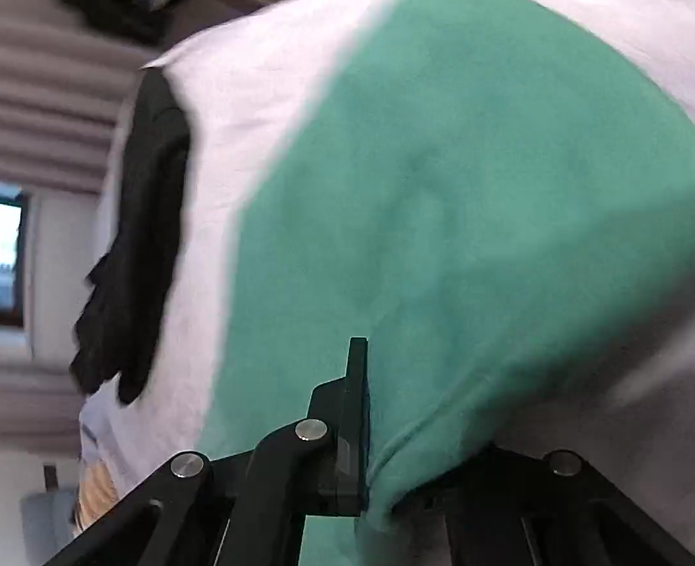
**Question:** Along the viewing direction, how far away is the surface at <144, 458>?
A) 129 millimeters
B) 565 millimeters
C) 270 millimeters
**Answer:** B

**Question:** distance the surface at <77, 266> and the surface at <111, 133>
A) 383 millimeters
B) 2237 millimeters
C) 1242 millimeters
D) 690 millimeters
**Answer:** D

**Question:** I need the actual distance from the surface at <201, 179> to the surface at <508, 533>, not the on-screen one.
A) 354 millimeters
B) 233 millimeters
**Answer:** A

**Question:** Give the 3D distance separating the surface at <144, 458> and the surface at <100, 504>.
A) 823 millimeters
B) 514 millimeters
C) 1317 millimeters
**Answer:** B

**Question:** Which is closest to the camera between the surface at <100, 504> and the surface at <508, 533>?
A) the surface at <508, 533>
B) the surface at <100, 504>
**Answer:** A

